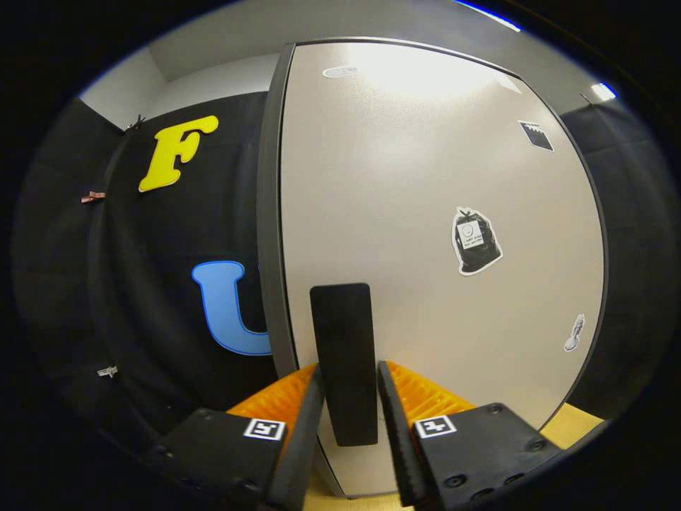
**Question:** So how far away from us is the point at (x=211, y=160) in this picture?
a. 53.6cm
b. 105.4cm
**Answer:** a

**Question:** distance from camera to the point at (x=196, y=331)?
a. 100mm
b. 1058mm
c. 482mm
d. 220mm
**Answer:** c

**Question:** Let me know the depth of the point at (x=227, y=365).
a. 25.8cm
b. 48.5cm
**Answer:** b

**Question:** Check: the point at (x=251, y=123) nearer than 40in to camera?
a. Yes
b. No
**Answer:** a

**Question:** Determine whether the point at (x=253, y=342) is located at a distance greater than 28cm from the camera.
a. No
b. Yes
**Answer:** b

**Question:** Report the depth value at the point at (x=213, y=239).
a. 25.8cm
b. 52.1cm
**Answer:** b

